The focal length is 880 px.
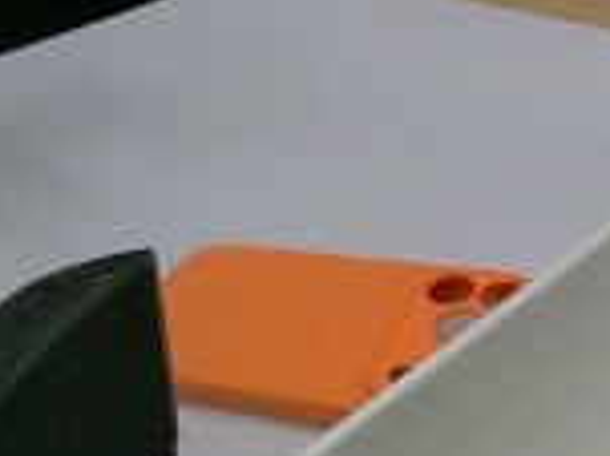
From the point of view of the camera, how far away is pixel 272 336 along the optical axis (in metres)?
0.31

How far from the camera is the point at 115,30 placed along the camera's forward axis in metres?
0.69

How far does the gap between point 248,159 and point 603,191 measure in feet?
0.60

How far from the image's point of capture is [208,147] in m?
0.48

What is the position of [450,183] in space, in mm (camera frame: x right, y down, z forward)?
(66, -20, 394)

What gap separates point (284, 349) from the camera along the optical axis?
30.5cm

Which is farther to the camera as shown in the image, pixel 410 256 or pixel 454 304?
pixel 410 256

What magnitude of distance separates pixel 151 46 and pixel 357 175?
0.27m

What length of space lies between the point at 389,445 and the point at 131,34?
557 mm

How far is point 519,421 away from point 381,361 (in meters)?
0.11

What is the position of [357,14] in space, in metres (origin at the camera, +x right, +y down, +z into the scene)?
(0.038, -0.148, 0.613)

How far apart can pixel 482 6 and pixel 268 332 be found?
34.6 centimetres

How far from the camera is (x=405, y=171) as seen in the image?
413 mm

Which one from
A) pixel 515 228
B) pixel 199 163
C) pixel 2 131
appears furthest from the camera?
pixel 2 131

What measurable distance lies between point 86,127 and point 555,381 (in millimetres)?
407

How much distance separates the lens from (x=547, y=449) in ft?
0.60

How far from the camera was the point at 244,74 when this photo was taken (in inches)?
21.93

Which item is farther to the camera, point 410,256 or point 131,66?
point 131,66

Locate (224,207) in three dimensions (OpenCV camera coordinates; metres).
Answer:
(-0.034, -0.009, 0.423)

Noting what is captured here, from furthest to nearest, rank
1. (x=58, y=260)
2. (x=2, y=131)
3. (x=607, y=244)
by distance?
1. (x=2, y=131)
2. (x=58, y=260)
3. (x=607, y=244)

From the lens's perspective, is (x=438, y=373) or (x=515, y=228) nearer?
(x=438, y=373)

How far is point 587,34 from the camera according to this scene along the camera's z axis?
0.50 metres

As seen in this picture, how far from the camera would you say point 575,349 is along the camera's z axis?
0.18 metres
